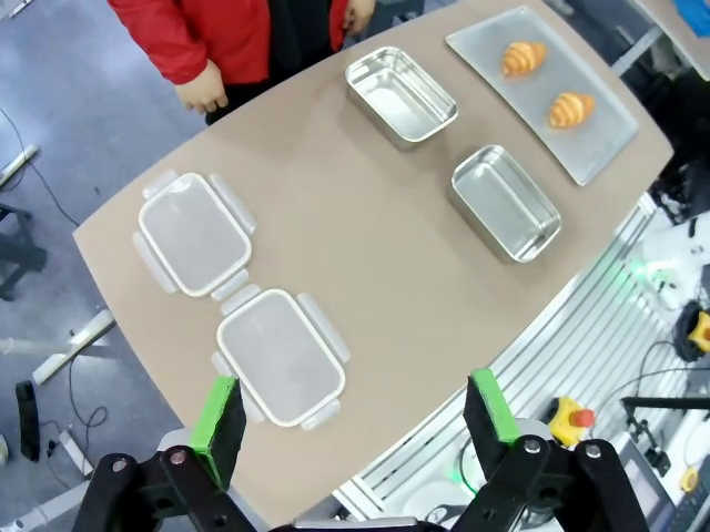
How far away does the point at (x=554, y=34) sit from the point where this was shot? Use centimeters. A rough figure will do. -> approx. 77 cm
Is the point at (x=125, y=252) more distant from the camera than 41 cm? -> yes
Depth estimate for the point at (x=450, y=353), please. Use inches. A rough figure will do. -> approx. 24 in
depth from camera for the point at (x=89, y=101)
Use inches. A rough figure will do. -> approx. 62 in
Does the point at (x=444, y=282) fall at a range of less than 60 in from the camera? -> yes
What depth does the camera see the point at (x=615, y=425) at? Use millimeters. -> approx. 753 mm
